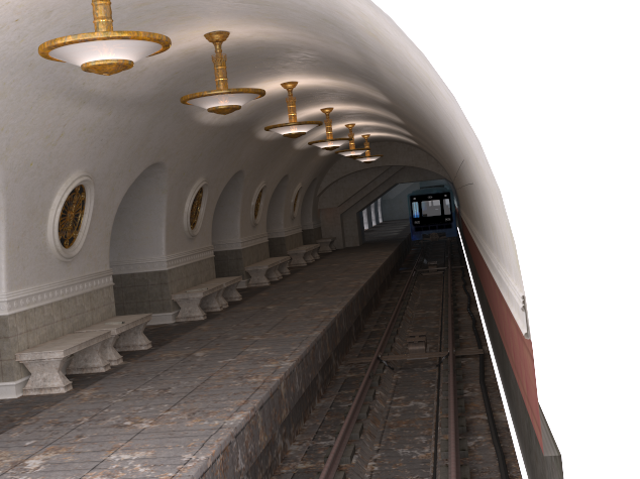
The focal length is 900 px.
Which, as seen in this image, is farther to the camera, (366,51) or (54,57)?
(366,51)

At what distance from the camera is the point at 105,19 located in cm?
673

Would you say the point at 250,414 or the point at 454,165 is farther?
the point at 454,165

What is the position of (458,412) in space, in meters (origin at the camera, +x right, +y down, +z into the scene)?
(1.82, 2.27, 11.90)

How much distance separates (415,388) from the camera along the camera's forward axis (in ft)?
46.6

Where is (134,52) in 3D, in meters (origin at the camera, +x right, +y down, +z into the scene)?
(-1.40, -1.41, 6.67)

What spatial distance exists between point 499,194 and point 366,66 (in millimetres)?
5632

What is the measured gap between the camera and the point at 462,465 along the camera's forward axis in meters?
9.40

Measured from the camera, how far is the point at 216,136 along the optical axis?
55.2ft

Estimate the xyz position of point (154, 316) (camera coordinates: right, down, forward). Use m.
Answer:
(-3.03, 1.40, 16.43)

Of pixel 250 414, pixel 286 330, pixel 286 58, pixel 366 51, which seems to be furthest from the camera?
pixel 286 330

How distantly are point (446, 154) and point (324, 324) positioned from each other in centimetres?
413

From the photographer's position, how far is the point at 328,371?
14702 millimetres

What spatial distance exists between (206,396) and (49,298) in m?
3.22

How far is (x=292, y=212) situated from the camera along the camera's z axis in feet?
96.4

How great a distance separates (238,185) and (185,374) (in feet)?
36.7

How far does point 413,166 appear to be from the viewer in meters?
34.7

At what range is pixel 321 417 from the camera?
40.6 feet

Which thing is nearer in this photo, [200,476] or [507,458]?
[200,476]

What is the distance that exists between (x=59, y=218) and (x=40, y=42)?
138 inches

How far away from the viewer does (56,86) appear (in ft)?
31.5

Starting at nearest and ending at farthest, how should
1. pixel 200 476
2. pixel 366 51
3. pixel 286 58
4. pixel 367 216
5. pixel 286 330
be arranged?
1. pixel 200 476
2. pixel 366 51
3. pixel 286 58
4. pixel 286 330
5. pixel 367 216

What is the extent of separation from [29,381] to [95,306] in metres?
2.52
